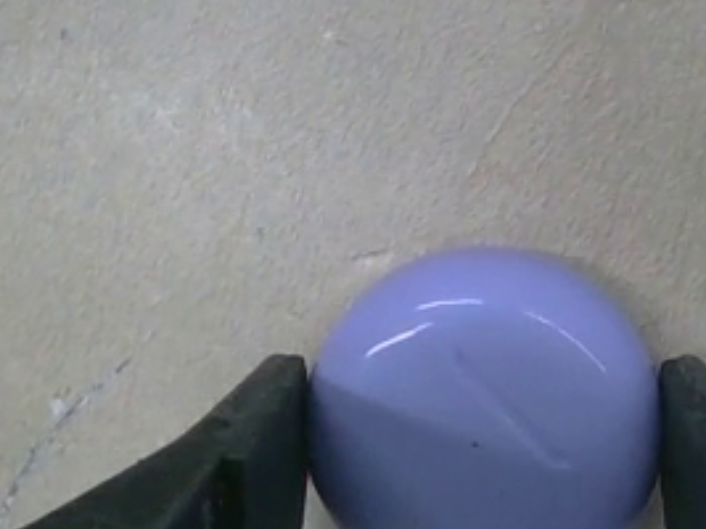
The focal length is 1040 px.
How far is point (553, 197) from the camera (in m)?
0.153
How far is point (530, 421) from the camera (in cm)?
13.3
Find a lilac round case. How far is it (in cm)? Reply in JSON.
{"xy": [487, 421], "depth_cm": 13.4}
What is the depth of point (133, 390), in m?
0.160
